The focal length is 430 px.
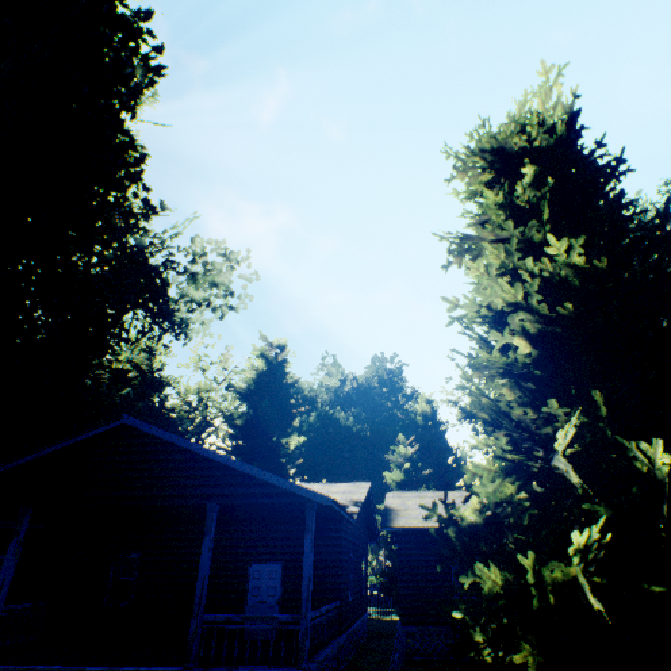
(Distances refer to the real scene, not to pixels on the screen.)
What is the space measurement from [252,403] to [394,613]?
2178cm

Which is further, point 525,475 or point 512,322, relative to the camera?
point 512,322

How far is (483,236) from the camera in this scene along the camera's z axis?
350 inches

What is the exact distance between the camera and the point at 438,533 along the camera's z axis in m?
7.04

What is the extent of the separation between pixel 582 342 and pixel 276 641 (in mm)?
12797

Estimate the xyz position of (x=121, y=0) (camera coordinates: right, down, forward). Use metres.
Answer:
(-7.26, -11.39, 16.12)

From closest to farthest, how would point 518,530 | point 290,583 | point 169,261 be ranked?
point 518,530
point 290,583
point 169,261

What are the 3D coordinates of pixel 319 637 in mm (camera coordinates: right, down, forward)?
(-393, 7831, 10825)

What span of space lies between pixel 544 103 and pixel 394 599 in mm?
39099

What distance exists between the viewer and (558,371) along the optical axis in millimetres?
7344

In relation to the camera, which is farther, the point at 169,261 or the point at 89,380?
the point at 89,380

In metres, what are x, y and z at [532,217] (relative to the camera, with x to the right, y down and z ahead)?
(4.05, -2.41, 8.74)

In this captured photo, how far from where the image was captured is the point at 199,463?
1151 centimetres

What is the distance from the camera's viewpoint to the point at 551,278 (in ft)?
23.0

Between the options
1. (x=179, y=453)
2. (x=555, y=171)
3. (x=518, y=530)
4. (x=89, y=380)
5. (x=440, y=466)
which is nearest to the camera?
(x=518, y=530)

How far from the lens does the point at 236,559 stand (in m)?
14.8

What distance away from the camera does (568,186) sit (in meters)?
8.63

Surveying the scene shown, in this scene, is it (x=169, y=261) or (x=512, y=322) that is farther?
(x=169, y=261)

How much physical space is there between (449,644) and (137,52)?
2109 centimetres

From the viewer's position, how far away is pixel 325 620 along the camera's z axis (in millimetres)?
11422

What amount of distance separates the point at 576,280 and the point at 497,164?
14.0 ft

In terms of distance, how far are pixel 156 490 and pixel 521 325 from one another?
32.0ft

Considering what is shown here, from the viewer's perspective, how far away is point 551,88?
9.50 metres
